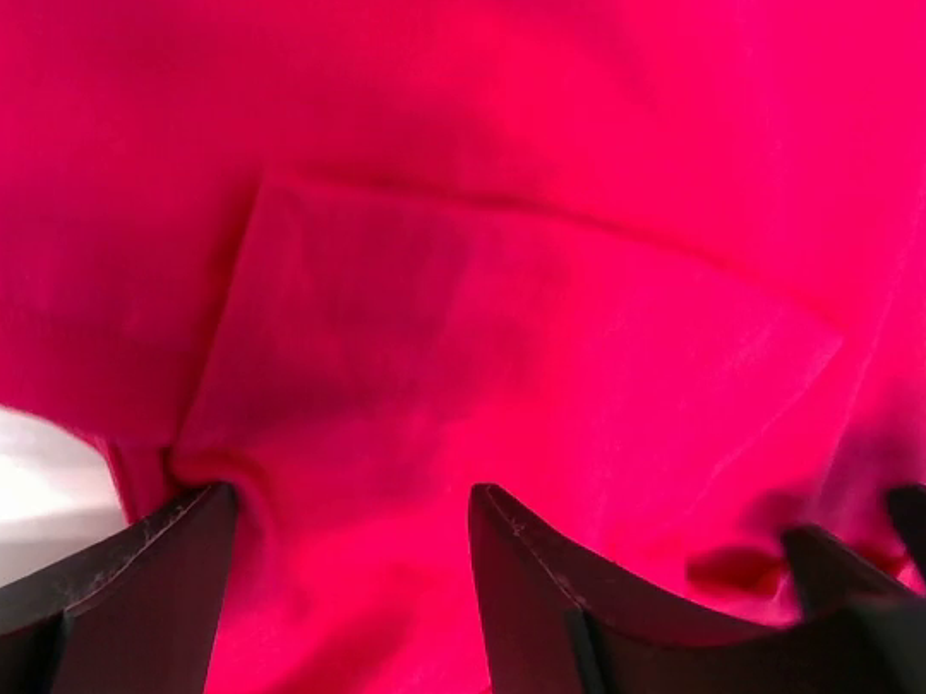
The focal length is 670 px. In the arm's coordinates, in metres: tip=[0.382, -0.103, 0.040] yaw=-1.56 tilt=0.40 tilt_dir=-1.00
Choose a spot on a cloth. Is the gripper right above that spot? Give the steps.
Cloth: pixel (350, 259)
Where the gripper would land: (343, 479)
Offset right in the image ≈ 0.006 m
Offset up in the image ≈ 0.049 m
Image right, in the arm's axes = (cos(yaw), sin(yaw)) = (cos(-1.56), sin(-1.56)) = (0.011, -1.000)
Image up, in the arm's axes = (-sin(yaw), cos(yaw)) = (1.000, 0.011)
Move = offset right × image right + offset up × image up = 0.006 × (0.011, -1.000) + 0.049 × (1.000, 0.011) = (0.049, -0.005) m
Target = tip + move = (0.382, -0.103) + (0.049, -0.005) = (0.431, -0.108) m
Length of the move = √(0.049² + (-0.005)²) = 0.049 m
Lined up (within 0.02 m)? 0.049 ≥ 0.02, so no
